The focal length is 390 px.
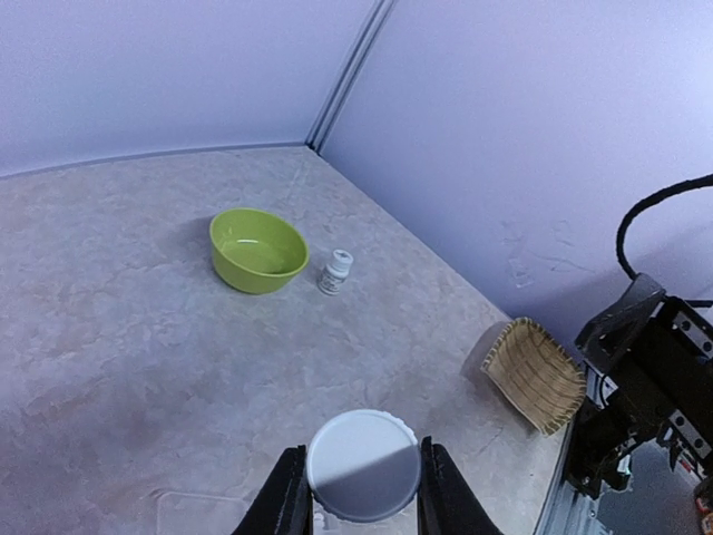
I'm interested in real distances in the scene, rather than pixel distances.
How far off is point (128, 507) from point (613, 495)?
1.899 ft

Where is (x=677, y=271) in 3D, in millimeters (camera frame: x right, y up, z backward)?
(551, -6, -522)

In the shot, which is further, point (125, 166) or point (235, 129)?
point (235, 129)

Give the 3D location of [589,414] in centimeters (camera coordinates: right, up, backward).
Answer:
(36.9, -23.2, -52.2)

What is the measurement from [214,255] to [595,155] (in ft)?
1.987

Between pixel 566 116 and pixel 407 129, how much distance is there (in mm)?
315

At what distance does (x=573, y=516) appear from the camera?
359 mm

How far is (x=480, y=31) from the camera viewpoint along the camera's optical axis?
613 mm

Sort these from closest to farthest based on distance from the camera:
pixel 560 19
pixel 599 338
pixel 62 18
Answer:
pixel 599 338 → pixel 62 18 → pixel 560 19

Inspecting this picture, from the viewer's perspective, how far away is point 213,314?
0.375m

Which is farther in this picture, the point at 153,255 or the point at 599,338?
the point at 153,255

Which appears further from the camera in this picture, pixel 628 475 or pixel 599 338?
pixel 628 475

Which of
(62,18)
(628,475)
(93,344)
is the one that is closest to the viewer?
(93,344)

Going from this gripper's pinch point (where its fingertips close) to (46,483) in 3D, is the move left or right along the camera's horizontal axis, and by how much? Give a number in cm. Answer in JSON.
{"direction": "left", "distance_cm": 21.7}

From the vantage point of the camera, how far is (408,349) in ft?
1.541

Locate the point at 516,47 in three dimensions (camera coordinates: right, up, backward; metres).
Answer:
(0.282, 0.392, -0.586)

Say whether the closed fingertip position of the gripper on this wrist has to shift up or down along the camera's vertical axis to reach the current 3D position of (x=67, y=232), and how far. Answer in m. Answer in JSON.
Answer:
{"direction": "up", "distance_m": 0.090}

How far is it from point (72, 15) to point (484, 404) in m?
0.697

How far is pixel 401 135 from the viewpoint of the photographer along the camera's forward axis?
2.509 ft

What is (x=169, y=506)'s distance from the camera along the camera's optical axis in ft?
0.728

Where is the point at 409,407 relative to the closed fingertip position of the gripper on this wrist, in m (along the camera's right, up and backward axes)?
(0.054, -0.097, -0.305)

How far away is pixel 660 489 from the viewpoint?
0.457m

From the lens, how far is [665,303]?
0.627 feet

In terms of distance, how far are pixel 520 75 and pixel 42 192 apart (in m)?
0.754

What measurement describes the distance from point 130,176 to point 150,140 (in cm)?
11.3

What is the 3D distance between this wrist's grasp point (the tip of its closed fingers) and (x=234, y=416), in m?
0.247

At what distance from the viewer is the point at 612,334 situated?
18.5 centimetres
